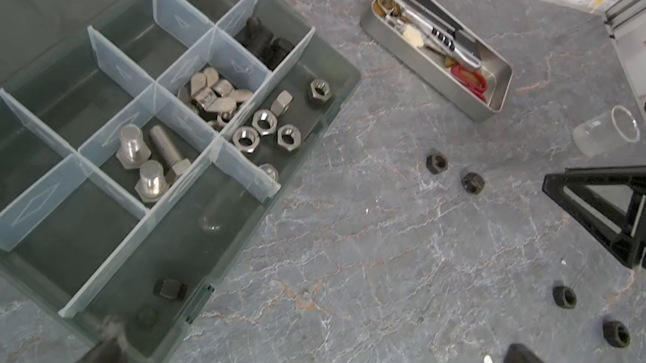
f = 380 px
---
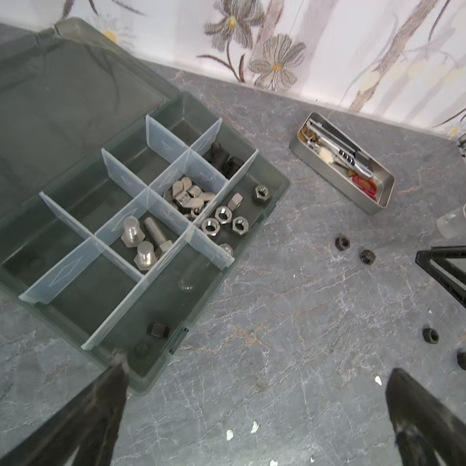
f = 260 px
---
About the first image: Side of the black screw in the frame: right.
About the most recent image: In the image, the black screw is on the right.
